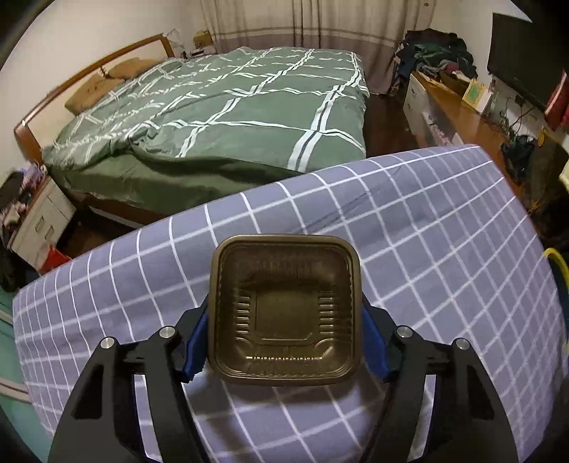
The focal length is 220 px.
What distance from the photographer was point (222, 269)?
0.323 ft

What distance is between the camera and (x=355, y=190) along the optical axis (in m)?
0.141

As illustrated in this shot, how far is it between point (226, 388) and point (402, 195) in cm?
17.2

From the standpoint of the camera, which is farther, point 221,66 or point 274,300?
point 221,66

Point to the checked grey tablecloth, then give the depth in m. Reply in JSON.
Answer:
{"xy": [427, 232], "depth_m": 0.136}

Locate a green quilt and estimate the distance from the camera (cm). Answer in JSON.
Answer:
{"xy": [221, 107], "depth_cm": 65.3}

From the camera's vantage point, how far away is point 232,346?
0.294ft

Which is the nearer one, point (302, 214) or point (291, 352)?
point (291, 352)

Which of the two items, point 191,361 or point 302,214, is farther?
point 302,214

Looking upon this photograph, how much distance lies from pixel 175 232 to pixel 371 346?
0.125 meters

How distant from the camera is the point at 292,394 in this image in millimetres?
96

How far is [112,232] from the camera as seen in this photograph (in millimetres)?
1039

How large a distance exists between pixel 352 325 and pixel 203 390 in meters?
0.091

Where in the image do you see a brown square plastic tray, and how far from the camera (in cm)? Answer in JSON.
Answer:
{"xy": [285, 310], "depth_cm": 10.0}

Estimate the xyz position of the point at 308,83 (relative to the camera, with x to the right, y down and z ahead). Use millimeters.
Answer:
(106, -617, 730)

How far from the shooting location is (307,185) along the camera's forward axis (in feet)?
0.466

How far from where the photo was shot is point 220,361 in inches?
3.31

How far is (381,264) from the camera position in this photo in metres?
0.130

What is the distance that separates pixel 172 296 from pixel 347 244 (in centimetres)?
10.3

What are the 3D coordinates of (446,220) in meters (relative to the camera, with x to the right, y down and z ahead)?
(0.131, -0.012, 0.138)
